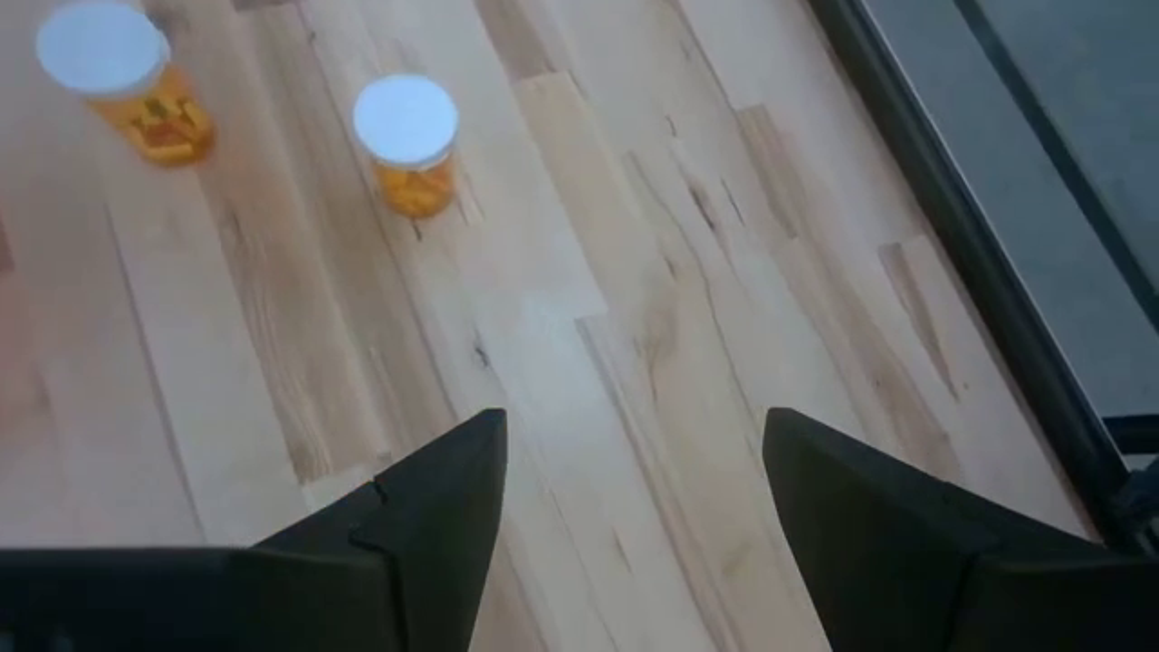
Can you tell how far the white cap seen at (404, 107) is from the camera, in centimeters? Round it. Don't use digits. -> Twenty-six centimetres.
To pick up the white cap seen at (404, 107), how wide is it across, in centimeters? Round it. Don't use digits. -> Four centimetres.
Camera-to-pill bottle seen at (102, 47) range, in centimeters? Round it. Don't use digits. -> Twenty-four centimetres.
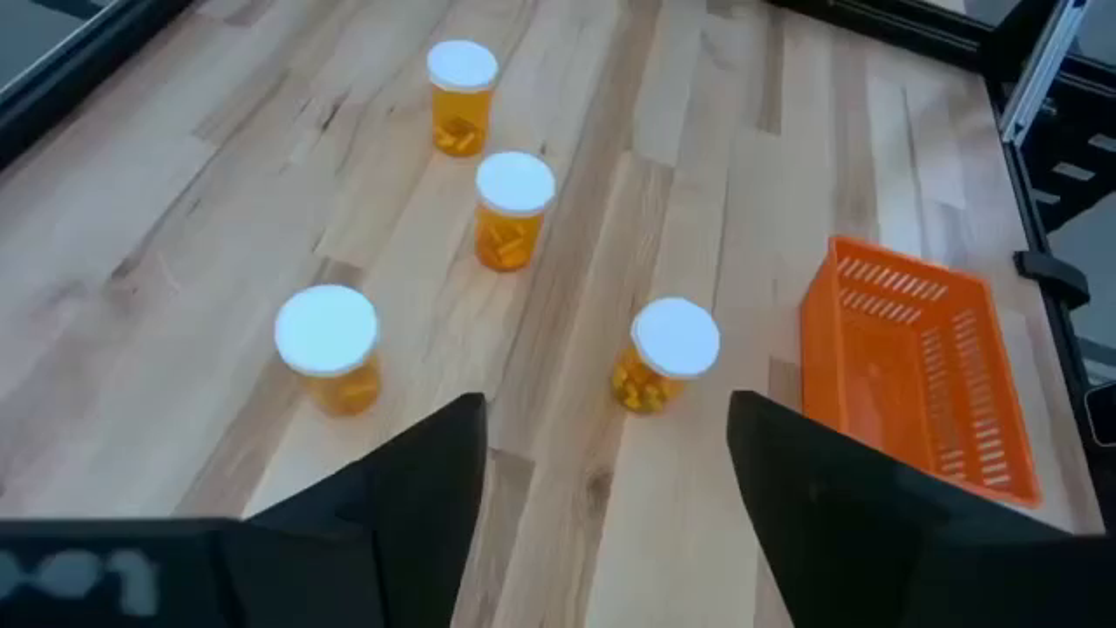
Can you tell how far the orange basket seen at (909, 386) is from the camera, in centimeters? Round it. Don't use digits. -> Thirty-nine centimetres.
To pick up the pill bottle seen at (672, 349), how wide is it across, in centimeters? Round it. Don't use digits. -> Four centimetres.
Camera-to-white cap seen at (326, 323) range, in centimeters? Round it. Don't use digits. -> Twenty-six centimetres.
